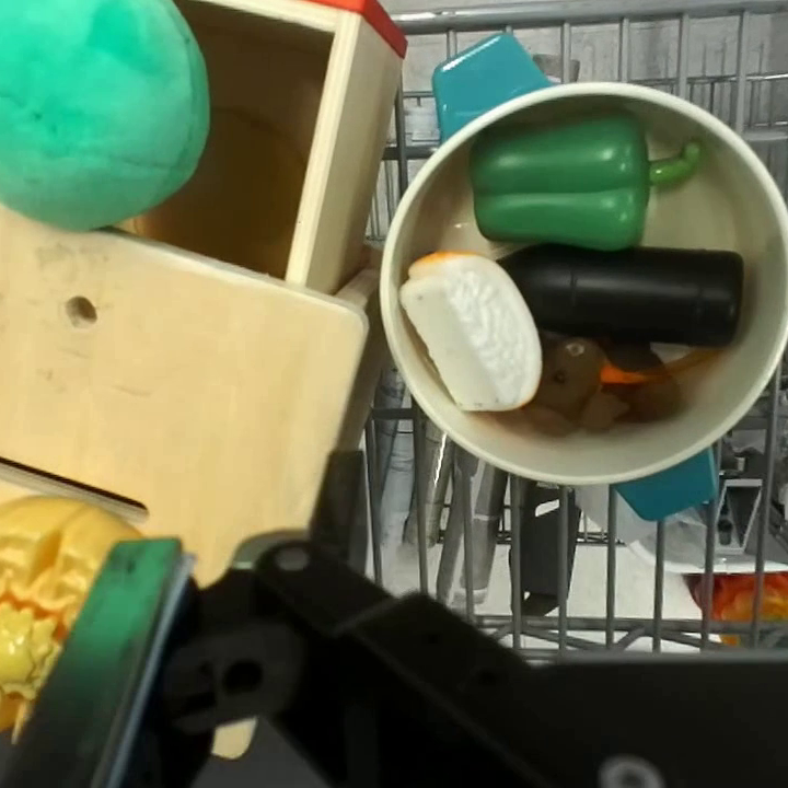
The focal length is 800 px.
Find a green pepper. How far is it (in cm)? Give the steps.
Pixel: (560, 187)
Edges: (472, 181), (680, 181)
Size in the image = 680 − 472 = 208 px
Real size ≈ 6.9 cm
Depth = focal length × real size / size in the image = 800 × 6.9 / 208 = 26.5 cm
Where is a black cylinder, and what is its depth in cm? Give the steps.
Pixel: (639, 293)
Edges: (521, 293), (743, 298)
Size in the image = √((743 − 521)² + (298 − 293)²) = 222 px
Real size ≈ 7.4 cm
Depth = focal length × real size / size in the image = 800 × 7.4 / 222 = 26.7 cm
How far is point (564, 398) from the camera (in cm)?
28.3
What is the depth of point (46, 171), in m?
0.176
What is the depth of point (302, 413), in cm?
21.5
